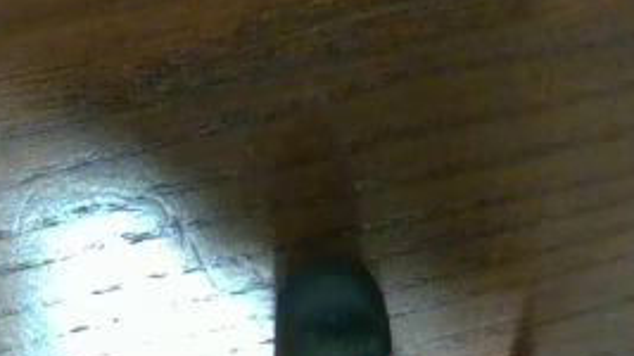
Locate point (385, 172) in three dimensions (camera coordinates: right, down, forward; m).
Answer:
(0.007, -0.001, 0.083)

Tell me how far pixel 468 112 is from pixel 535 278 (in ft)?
0.076

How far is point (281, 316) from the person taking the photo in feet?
0.292

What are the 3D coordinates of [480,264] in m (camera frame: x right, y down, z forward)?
(0.018, 0.010, 0.090)

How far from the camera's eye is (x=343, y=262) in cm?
8.7

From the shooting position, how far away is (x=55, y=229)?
81mm

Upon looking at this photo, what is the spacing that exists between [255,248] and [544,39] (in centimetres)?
3.7

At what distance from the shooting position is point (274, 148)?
80 mm

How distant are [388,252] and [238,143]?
2.2 cm

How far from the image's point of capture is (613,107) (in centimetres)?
8.3

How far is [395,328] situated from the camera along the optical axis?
0.304 ft

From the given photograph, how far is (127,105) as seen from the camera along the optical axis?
0.076 meters

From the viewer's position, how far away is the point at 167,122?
3.04 inches

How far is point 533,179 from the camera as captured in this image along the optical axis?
8.6cm

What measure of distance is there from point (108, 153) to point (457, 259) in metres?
0.041

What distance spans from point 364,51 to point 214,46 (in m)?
0.015

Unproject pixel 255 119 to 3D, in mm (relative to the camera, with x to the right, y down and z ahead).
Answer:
(-6, -6, 78)
